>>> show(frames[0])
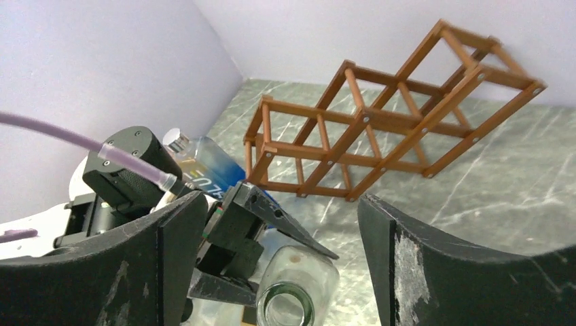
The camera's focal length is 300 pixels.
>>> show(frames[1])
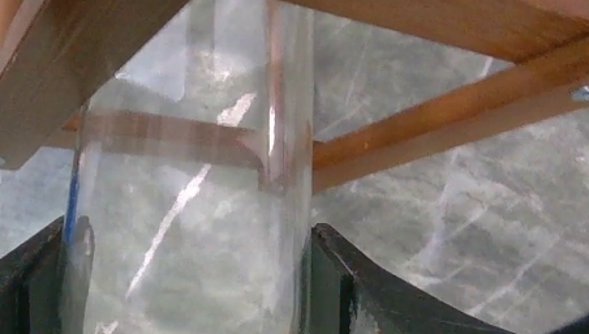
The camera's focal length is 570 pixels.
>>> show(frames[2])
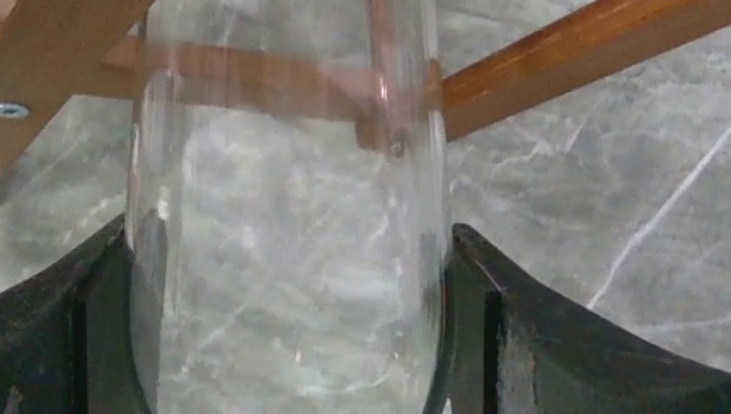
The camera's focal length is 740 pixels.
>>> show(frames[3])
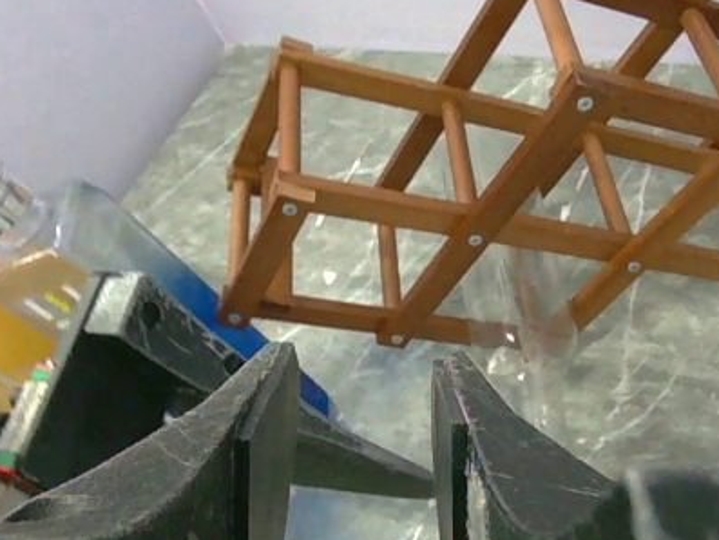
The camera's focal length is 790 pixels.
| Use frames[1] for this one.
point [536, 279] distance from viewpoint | 20.5 cm. |
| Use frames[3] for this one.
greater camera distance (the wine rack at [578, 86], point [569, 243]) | Point [569, 243]. |
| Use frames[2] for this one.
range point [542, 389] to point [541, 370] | 0.2 cm. |
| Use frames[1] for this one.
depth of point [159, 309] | 10.7 cm. |
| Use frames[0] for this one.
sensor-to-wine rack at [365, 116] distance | 41.8 cm. |
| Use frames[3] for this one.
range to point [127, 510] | 7.4 cm. |
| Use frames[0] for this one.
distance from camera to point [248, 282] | 29.7 cm. |
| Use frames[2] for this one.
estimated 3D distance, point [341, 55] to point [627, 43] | 6.3 cm. |
